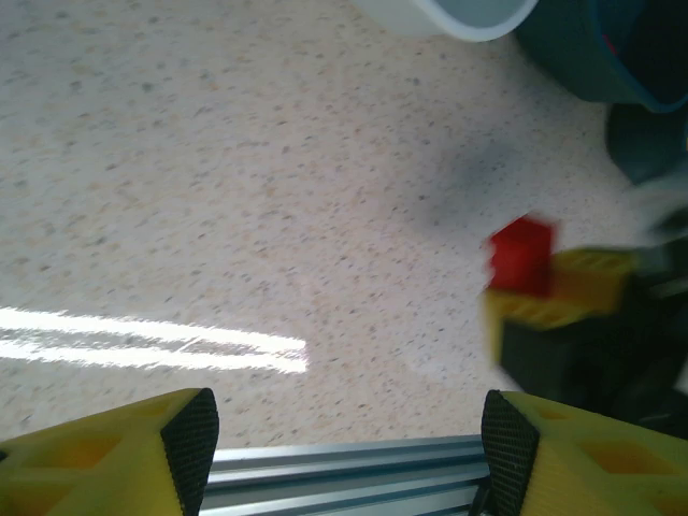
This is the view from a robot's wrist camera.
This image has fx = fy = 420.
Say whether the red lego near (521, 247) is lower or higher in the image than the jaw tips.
higher
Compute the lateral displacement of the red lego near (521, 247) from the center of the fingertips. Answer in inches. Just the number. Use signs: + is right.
+3.4
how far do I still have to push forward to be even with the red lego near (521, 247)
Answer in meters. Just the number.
0.123
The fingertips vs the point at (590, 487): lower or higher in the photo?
higher
